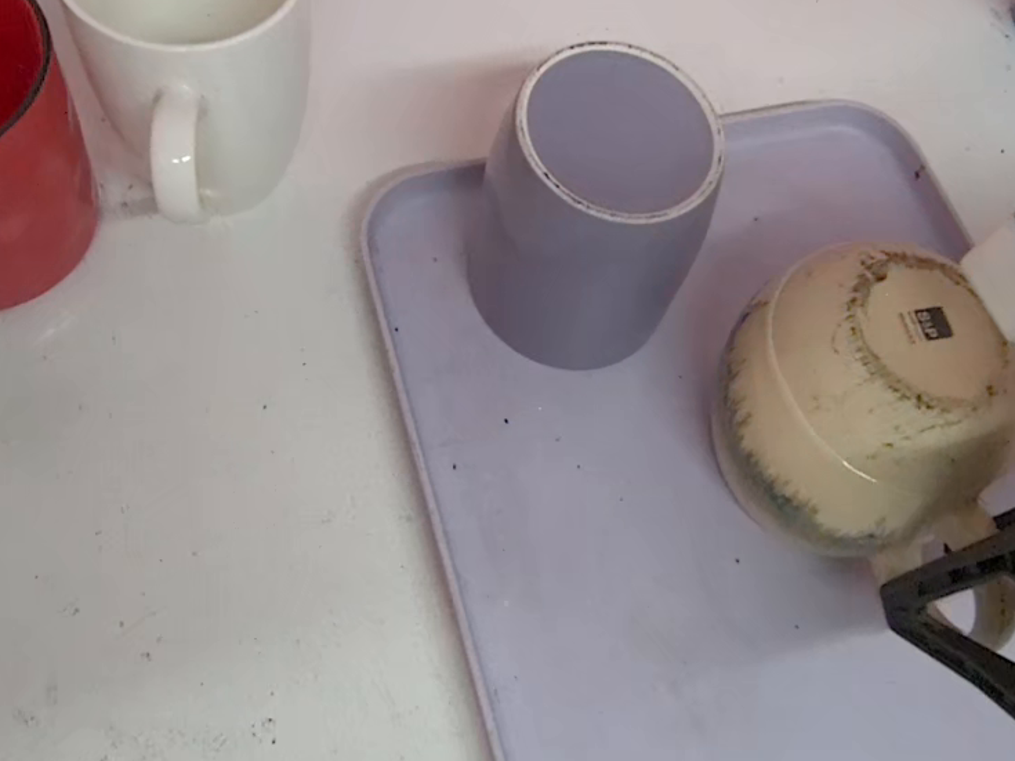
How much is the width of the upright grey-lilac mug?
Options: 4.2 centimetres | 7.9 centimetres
7.9 centimetres
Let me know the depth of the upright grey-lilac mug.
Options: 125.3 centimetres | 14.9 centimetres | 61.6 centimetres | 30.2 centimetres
30.2 centimetres
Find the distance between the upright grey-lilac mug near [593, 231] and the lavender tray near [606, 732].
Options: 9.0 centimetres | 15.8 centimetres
15.8 centimetres
